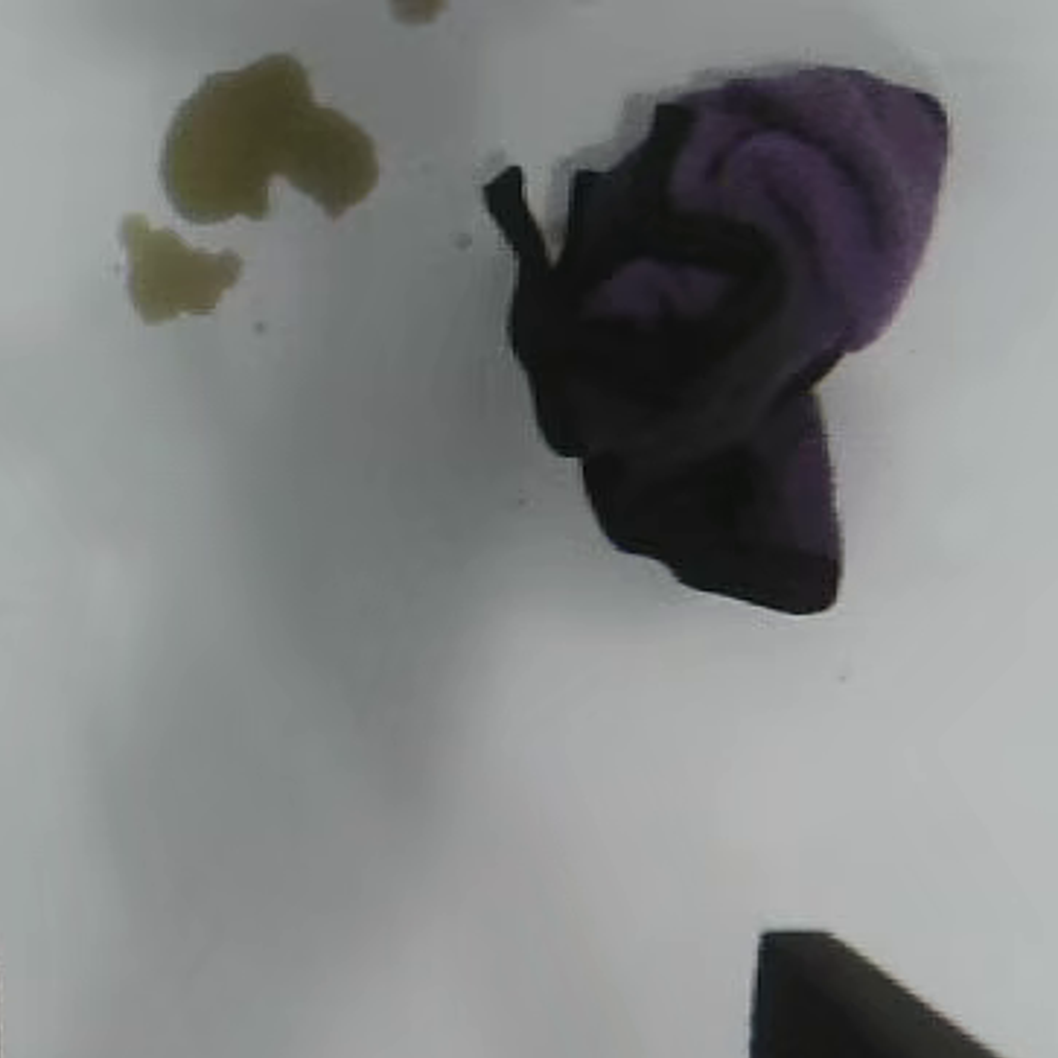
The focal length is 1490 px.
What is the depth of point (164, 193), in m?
0.34
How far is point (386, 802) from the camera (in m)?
0.33
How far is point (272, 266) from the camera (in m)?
0.33
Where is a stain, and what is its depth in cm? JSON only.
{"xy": [252, 129], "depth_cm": 32.9}
